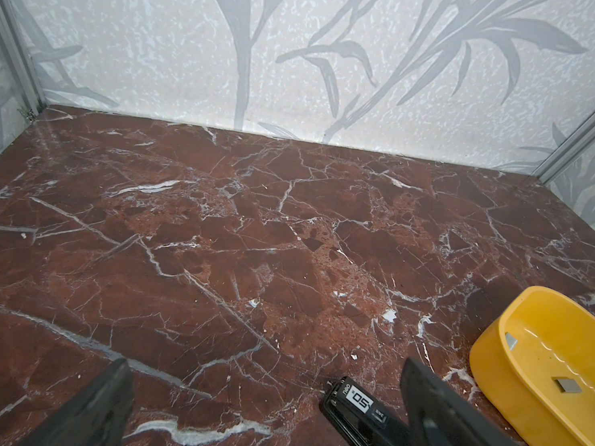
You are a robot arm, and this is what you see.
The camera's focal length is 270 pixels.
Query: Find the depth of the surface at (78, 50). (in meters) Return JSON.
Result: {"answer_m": 0.432}
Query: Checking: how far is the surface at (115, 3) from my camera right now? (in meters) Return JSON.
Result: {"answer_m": 0.404}
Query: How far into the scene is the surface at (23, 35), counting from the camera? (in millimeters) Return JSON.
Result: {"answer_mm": 402}
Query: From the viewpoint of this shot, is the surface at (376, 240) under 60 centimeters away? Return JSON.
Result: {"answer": true}
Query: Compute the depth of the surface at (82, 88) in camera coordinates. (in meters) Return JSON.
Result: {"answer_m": 0.473}
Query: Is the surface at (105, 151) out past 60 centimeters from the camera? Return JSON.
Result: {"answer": false}
